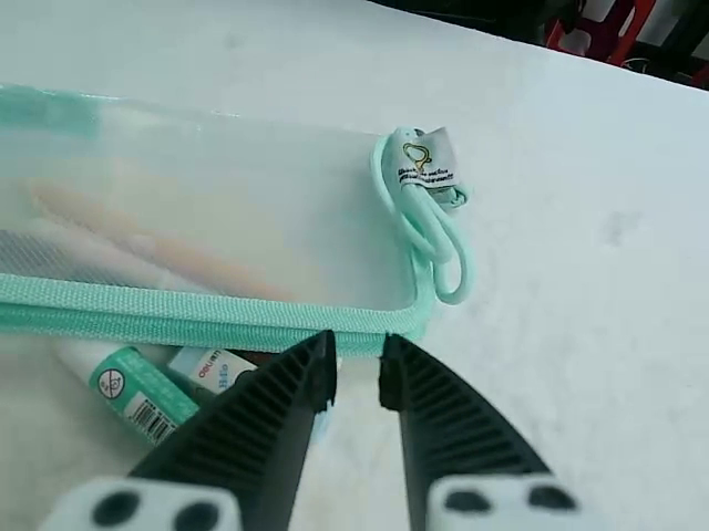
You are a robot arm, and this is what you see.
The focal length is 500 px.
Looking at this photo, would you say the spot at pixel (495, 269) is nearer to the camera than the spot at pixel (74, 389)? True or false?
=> False
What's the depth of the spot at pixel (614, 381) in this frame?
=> 9 in from the camera.
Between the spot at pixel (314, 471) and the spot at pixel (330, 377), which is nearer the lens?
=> The spot at pixel (330, 377).
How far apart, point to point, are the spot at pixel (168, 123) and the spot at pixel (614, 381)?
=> Estimated: 10 in.
